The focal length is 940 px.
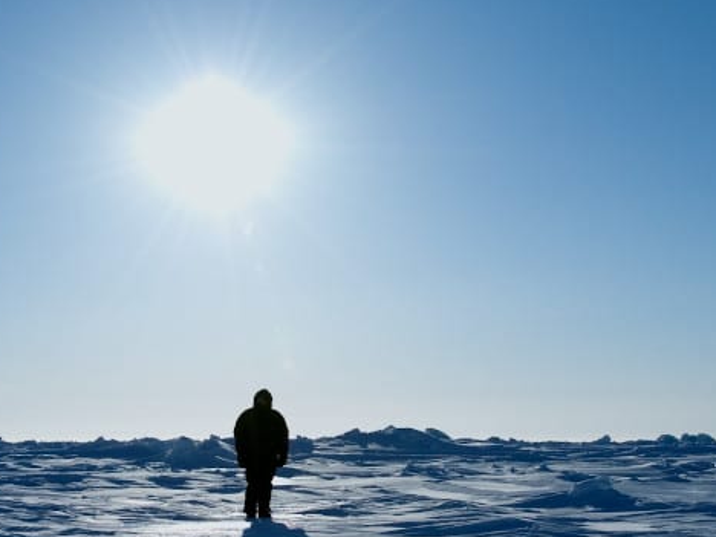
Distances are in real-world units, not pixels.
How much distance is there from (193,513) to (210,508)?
2.32 feet

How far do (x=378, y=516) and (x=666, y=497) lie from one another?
494cm

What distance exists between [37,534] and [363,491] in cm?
688

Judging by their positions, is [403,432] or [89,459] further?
[403,432]

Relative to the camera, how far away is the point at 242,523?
10.1 metres

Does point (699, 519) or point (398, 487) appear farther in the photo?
point (398, 487)

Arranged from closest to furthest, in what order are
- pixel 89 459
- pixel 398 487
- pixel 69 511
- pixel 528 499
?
pixel 69 511 → pixel 528 499 → pixel 398 487 → pixel 89 459

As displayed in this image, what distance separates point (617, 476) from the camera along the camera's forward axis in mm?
20417

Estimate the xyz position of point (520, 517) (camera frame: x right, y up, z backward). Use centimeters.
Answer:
(169, -263, -1006)

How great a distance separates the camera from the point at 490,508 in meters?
11.5

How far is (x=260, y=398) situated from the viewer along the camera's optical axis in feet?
41.3

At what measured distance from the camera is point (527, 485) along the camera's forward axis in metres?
16.7

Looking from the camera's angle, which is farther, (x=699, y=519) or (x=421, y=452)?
(x=421, y=452)

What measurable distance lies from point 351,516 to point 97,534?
3446 mm

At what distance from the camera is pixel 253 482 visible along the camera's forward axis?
442 inches

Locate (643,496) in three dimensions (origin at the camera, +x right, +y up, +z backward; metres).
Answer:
(4.13, -3.34, -14.16)

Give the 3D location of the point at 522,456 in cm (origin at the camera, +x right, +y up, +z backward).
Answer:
(516, -601, -3045)

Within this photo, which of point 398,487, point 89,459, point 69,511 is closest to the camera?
point 69,511

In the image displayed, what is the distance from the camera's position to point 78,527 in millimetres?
9250

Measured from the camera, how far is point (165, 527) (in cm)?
954

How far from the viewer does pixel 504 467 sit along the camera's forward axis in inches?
960

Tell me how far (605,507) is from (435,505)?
2.22m

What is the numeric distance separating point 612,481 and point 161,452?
43.5ft
